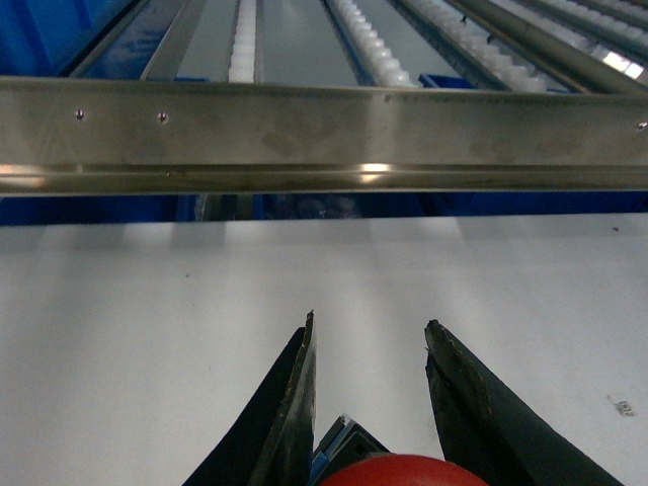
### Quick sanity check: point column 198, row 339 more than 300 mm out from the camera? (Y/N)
Y

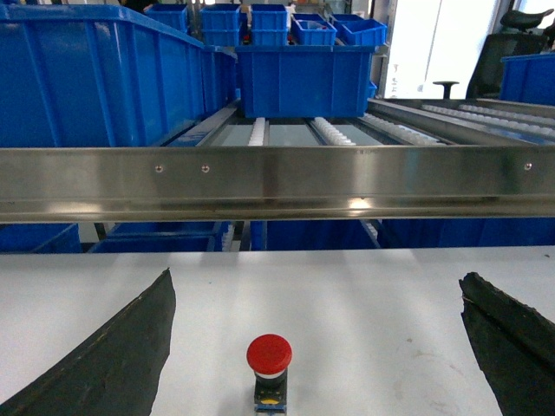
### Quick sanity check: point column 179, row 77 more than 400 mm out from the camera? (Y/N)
Y

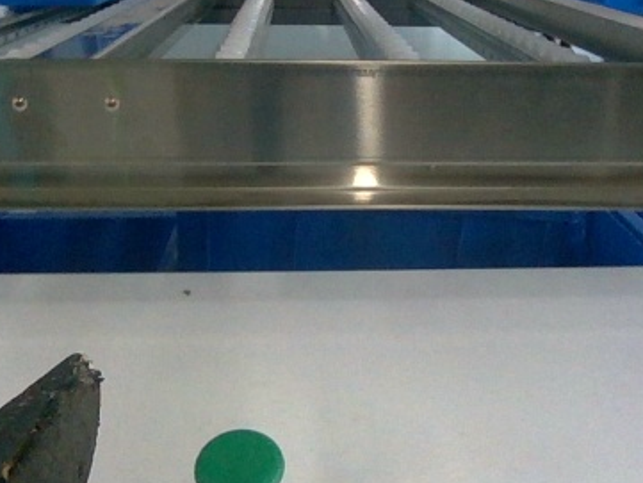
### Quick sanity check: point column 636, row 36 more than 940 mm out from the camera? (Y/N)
N

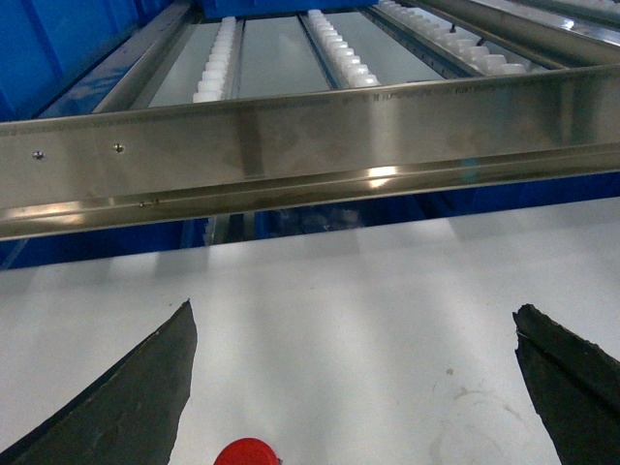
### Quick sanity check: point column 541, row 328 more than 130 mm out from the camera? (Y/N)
N

